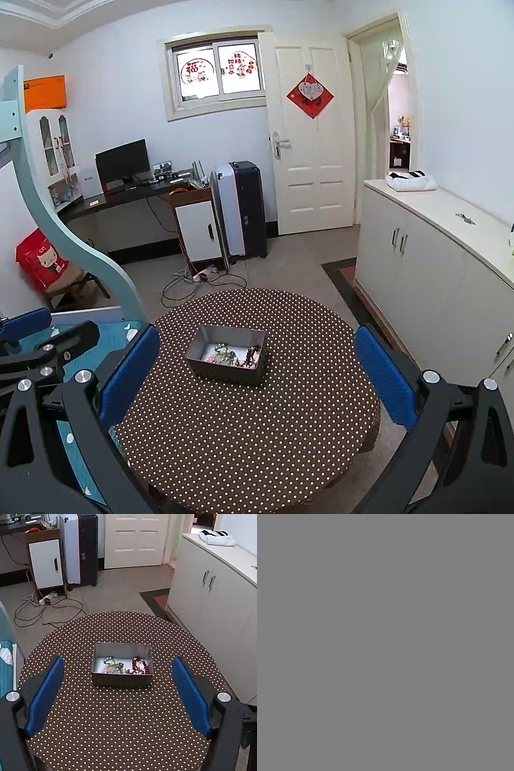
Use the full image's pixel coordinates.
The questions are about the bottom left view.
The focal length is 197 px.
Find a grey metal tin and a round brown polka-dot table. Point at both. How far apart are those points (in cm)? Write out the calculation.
Grey metal tin: at (121, 680), depth: about 42.0 cm
Round brown polka-dot table: at (118, 736), depth: about 34.1 cm
Gap in the image plane: about 9.7 cm
Depth gap = 42.0 - 34.1 = 7.9 cm
Distance = sqrt(gap in the image plane^2 + depth gap^2) = sqrt(9.7^2 + 7.9^2) = 12.5 cm
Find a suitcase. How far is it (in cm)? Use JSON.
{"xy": [84, 547], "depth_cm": 164.7}
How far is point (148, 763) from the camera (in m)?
0.293
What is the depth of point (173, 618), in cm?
161.2
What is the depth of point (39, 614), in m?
1.654
